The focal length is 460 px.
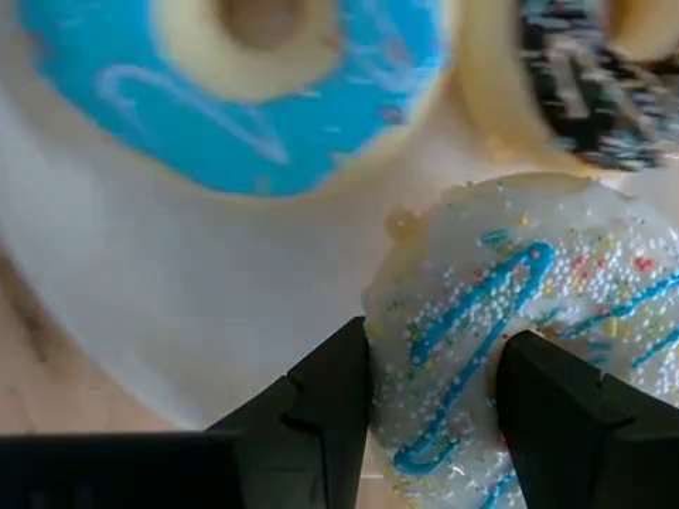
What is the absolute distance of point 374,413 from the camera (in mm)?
90

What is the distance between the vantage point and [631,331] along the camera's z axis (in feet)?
0.28

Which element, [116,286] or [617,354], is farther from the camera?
[116,286]

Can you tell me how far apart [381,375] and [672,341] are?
0.06 m

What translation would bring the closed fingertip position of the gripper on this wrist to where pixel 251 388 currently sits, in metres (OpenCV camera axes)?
(-0.046, 0.018, 0.022)

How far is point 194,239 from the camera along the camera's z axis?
0.396ft

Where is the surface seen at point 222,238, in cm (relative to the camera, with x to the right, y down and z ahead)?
(-3.0, -0.4, 12.2)

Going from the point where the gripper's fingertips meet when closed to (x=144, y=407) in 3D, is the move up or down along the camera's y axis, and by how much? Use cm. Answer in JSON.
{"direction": "down", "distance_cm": 2.6}

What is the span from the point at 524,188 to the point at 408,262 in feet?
0.09

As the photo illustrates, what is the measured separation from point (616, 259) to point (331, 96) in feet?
0.20

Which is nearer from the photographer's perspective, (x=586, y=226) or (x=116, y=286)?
(x=586, y=226)

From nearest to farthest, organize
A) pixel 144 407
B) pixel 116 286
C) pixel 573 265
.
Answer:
1. pixel 573 265
2. pixel 116 286
3. pixel 144 407

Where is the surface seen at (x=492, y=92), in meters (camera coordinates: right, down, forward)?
(0.034, -0.036, 0.098)

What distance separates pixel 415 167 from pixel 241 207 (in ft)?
0.16

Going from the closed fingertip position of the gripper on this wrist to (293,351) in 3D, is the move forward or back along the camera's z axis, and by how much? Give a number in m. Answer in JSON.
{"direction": "forward", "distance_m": 0.026}

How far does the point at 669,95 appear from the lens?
3.89 inches

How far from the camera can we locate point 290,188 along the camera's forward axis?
0.09m

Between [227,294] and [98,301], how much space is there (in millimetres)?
30

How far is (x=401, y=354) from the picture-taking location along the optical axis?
8.5 cm

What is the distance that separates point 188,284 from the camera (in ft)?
0.40

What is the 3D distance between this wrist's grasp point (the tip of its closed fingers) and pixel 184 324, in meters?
0.06

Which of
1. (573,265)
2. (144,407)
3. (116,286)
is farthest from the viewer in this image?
(144,407)

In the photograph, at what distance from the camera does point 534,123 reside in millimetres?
98

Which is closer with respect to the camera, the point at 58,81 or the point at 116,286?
the point at 58,81

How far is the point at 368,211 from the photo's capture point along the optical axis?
128mm

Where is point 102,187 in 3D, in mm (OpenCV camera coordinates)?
(-52, -15, 108)

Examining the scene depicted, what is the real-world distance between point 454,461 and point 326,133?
0.226 feet
